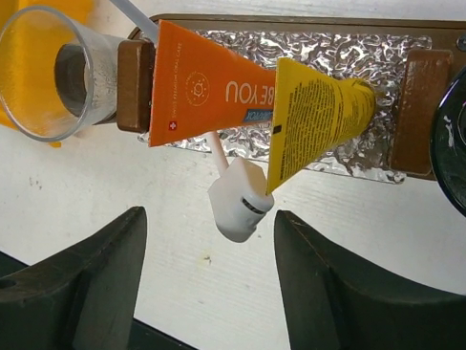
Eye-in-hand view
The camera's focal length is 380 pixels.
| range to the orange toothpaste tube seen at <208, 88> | 16 centimetres |
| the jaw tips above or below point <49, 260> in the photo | above |
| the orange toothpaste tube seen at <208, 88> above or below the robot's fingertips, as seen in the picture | above |
